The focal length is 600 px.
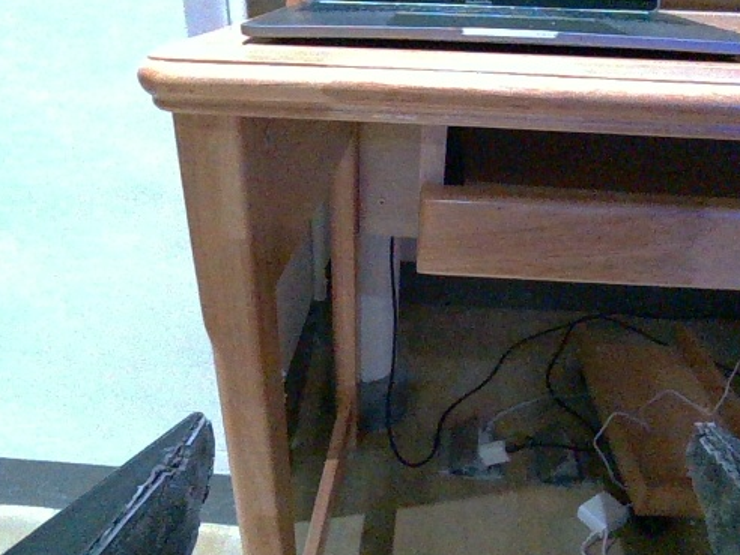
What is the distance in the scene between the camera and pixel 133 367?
0.77 meters

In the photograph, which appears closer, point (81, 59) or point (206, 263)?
point (206, 263)

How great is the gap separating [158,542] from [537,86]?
0.26 metres

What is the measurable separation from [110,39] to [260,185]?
0.33 metres

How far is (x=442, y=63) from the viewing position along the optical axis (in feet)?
0.98

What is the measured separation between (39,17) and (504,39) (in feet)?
1.53

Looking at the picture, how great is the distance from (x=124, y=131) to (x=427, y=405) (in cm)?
77.5

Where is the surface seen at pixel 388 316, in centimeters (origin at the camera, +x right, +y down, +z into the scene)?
(3.1, 6.5, 98.2)

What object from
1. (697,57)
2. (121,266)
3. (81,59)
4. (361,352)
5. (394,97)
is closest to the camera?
(394,97)

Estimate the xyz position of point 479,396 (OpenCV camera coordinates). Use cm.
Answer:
(22.3, 24.3, 120.5)

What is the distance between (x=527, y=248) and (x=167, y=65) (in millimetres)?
202

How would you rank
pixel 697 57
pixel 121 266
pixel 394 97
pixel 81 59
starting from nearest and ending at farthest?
pixel 394 97 → pixel 697 57 → pixel 81 59 → pixel 121 266

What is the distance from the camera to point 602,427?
103.9 centimetres

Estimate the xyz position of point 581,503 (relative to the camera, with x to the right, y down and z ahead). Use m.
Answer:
(0.352, 0.376, 0.962)

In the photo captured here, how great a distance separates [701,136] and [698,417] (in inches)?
35.87

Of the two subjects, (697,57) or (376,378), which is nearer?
(697,57)

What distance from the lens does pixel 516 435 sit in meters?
1.10

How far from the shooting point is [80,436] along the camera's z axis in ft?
2.73

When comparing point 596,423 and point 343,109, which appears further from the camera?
point 596,423

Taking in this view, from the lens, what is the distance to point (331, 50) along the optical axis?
326 millimetres

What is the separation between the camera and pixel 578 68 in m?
0.30

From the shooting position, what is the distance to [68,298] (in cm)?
72.5

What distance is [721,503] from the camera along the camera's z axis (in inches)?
3.44
